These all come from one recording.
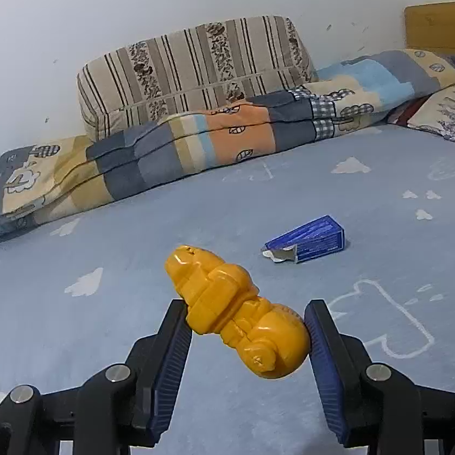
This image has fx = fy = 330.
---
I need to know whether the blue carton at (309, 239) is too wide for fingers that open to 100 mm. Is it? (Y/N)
N.
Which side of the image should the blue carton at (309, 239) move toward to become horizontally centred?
Left.
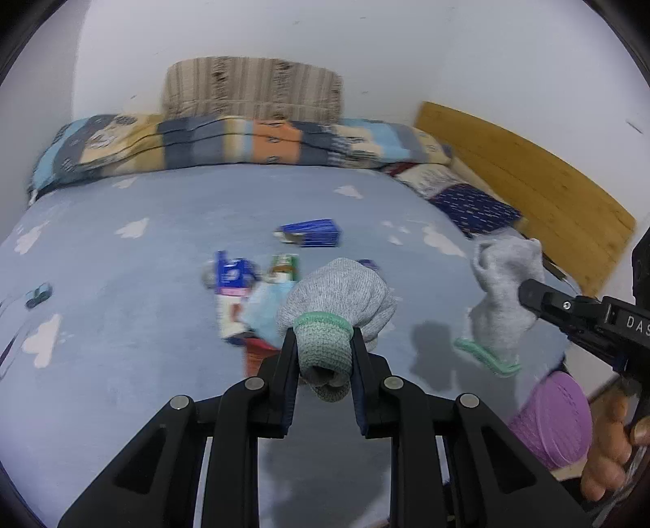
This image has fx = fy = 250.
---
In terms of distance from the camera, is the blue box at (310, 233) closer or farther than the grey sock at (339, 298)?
Farther.
